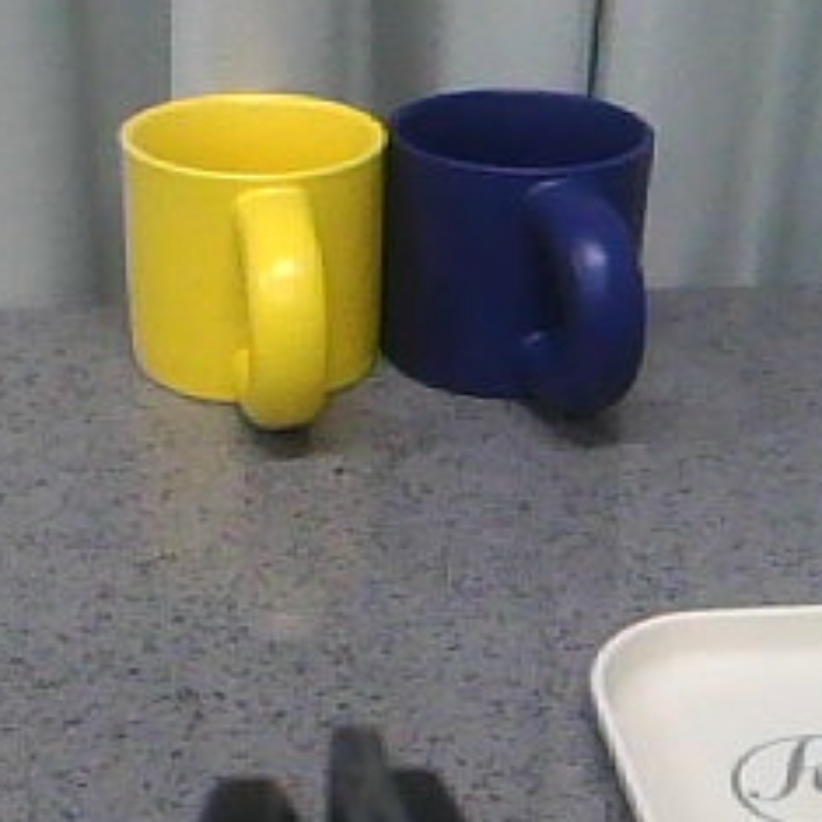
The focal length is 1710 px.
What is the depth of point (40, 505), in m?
0.518
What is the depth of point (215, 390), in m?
0.573
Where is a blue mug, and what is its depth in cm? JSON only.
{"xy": [512, 187], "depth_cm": 53.8}
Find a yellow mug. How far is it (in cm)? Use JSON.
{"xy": [257, 190], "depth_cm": 53.2}
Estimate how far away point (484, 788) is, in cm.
40.2
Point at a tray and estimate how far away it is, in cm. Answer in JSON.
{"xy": [746, 715], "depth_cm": 42.4}
